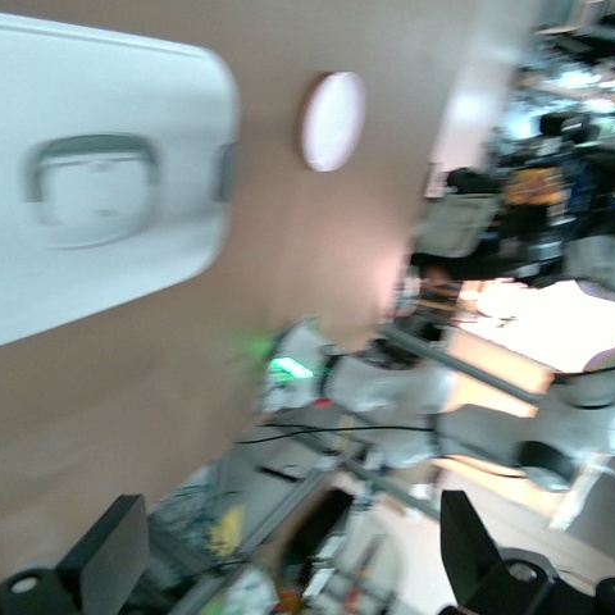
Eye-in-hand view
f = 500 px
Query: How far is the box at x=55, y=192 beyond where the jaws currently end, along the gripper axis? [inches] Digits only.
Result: 9.3
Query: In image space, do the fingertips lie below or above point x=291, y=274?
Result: below
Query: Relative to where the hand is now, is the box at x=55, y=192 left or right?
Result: left
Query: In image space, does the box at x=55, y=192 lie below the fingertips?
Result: no
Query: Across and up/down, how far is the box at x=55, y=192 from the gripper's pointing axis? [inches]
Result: left: 8.1; up: 5.4
